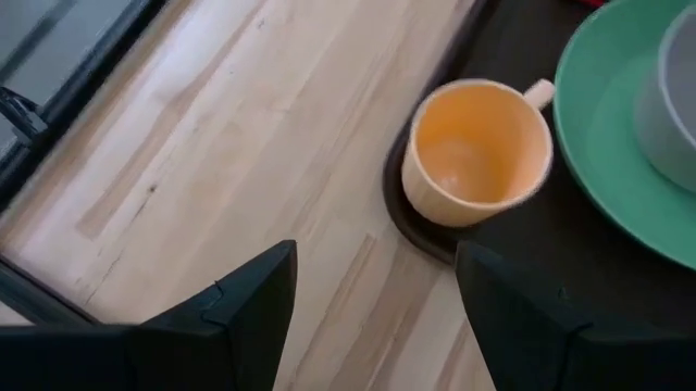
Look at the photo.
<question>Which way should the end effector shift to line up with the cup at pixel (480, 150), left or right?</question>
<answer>In this image, the cup at pixel (480, 150) sits on the gripper's right.</answer>
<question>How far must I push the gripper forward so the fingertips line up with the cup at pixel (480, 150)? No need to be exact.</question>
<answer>Along the tool axis, the cup at pixel (480, 150) sits beyond the tool tip by 7 inches.</answer>
